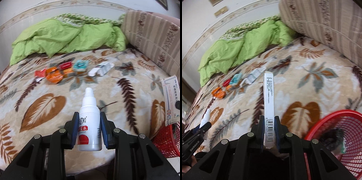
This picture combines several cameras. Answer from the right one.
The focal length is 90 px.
Input: Which of the flat white medicine box at x=269, y=97 and the spot at pixel x=301, y=89 is at the front, depth-wise?
Output: The flat white medicine box at x=269, y=97
Input: Taking depth into account, what's the distance between the flat white medicine box at x=269, y=97 and the spot at pixel x=325, y=46 in centimetres? Roughly is fine.
Output: 51 cm
Input: Give the 3D distance separating the spot at pixel x=238, y=120 and the spot at pixel x=251, y=143. Report lengths in centimetres. Roughly is fine.
Output: 22 cm
Input: I need to know if the spot at pixel x=238, y=120 is closer than 50 cm to the camera. Yes or no?
Output: Yes
